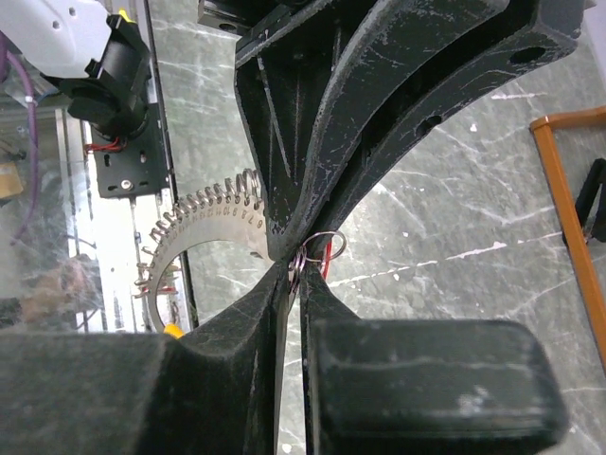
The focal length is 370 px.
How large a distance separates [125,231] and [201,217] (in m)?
0.277

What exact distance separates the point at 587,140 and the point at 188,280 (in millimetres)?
639

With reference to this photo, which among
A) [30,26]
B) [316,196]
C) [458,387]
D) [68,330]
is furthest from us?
[68,330]

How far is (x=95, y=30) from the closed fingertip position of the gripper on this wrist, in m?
0.290

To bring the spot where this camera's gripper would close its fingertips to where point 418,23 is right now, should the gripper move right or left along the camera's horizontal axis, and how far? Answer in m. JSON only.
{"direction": "right", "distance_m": 0.025}

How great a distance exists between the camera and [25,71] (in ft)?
1.457

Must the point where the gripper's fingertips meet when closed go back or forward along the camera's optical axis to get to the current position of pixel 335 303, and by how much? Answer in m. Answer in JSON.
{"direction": "back", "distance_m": 0.051}

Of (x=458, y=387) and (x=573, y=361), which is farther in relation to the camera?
(x=573, y=361)

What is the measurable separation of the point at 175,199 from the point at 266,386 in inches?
17.09

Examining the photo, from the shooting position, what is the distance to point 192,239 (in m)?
0.217

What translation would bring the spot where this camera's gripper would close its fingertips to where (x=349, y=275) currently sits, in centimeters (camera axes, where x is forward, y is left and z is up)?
(33.0, -5.4, -4.8)

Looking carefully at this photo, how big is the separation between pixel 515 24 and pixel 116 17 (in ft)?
1.140

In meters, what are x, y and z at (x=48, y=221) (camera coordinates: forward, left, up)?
(0.426, 0.302, 0.004)

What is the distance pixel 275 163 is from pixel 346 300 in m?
0.348

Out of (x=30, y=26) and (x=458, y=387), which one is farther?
(x=30, y=26)

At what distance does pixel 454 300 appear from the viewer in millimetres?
499

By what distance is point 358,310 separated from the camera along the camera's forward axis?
473mm

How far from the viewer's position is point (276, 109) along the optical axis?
13.1cm

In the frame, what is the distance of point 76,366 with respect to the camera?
0.032m

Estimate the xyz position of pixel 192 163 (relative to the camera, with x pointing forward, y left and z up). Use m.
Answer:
(0.469, 0.148, 0.077)

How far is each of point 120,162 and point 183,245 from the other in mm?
280

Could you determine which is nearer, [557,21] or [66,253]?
[557,21]

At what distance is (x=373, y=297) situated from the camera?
1.573 feet

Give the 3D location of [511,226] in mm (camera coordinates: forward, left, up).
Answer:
(538, -293, -2)

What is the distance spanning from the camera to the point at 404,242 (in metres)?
0.502

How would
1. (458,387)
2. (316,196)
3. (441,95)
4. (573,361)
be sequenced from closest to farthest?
(458,387), (441,95), (316,196), (573,361)

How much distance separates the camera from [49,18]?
26.9 centimetres
